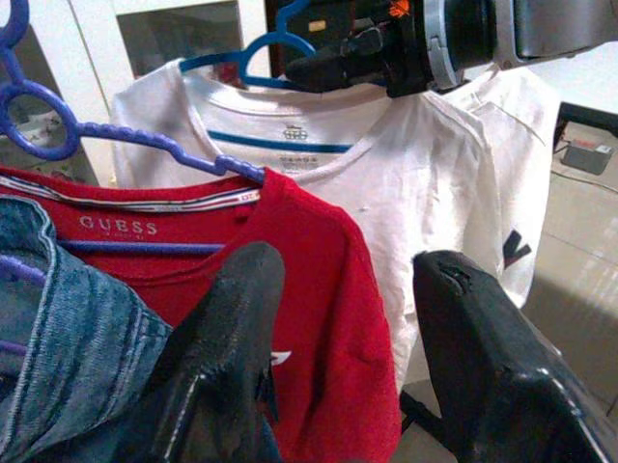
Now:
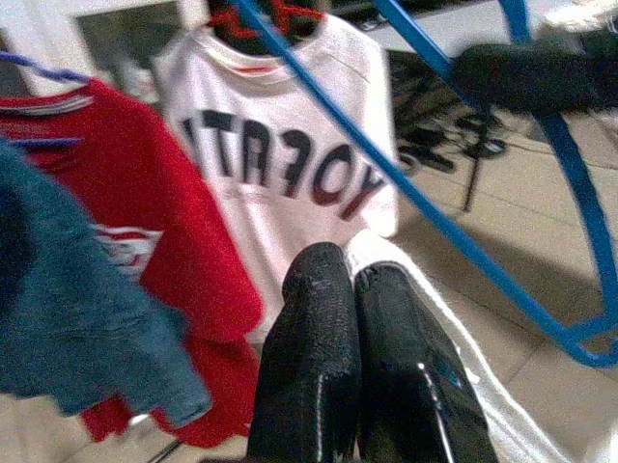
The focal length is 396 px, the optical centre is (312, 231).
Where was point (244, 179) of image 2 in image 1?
hidden
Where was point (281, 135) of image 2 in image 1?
hidden
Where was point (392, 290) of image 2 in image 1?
on the gripper
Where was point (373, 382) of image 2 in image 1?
on the gripper
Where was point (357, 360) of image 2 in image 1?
on the gripper
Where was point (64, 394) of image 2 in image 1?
out of view
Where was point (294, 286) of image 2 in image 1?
on the gripper
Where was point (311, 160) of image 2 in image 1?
hidden
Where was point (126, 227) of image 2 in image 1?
hidden
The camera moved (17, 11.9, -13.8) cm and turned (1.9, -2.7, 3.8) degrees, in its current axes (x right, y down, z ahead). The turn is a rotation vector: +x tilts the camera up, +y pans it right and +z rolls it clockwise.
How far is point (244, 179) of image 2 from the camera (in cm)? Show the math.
In image 1: hidden, so can't triangulate
Depth ≈ 62.4 cm
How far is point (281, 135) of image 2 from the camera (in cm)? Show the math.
In image 1: hidden, so can't triangulate
Depth ≈ 58.3 cm
